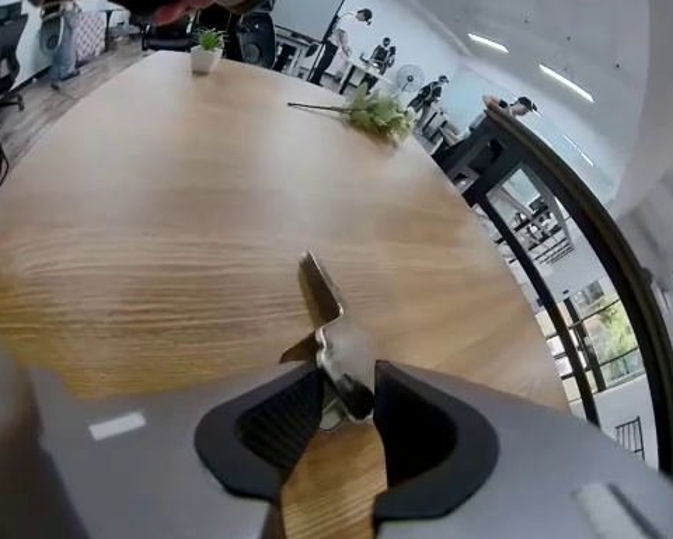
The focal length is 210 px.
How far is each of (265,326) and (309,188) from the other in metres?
0.160

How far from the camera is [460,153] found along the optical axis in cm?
60.4

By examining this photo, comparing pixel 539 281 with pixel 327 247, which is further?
pixel 539 281

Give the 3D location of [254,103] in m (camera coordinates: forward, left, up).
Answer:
(0.289, 0.141, 0.276)

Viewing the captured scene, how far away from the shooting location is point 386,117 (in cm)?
41.2

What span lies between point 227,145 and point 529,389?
1.728 ft

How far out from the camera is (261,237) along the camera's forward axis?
6.67 inches

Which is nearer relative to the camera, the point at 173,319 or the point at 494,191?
the point at 173,319

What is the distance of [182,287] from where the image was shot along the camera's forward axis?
12.3cm

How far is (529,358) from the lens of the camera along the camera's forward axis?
0.265 metres

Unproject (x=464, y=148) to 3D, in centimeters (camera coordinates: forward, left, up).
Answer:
(58.7, -43.3, 41.3)

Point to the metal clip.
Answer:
(348, 357)

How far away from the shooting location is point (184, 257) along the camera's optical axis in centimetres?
13.2

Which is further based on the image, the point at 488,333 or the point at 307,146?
the point at 307,146

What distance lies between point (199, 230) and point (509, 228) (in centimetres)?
70.5

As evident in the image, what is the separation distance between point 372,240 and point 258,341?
0.155 m

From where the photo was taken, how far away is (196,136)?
7.62 inches

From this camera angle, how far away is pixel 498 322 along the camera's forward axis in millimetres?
269
